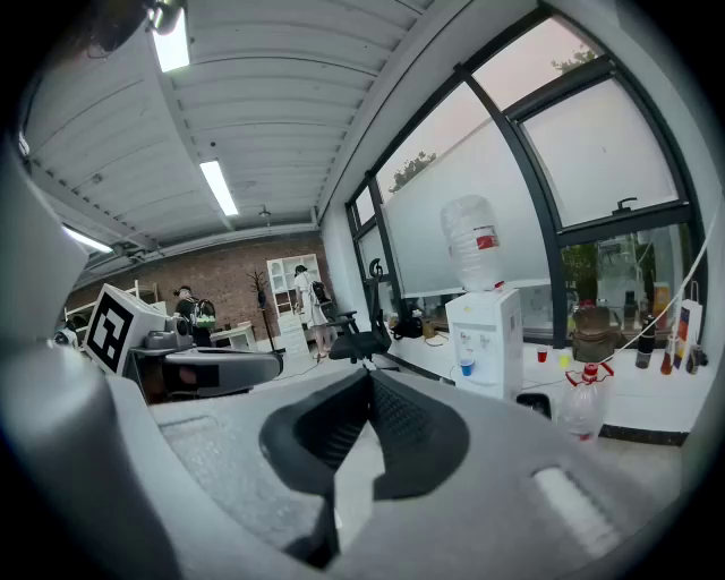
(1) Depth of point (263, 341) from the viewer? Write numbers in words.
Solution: Three hundred nineteen centimetres
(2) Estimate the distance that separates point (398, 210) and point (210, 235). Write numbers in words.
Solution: Three hundred eighty-nine centimetres
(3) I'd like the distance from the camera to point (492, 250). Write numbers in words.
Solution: Sixty-eight centimetres
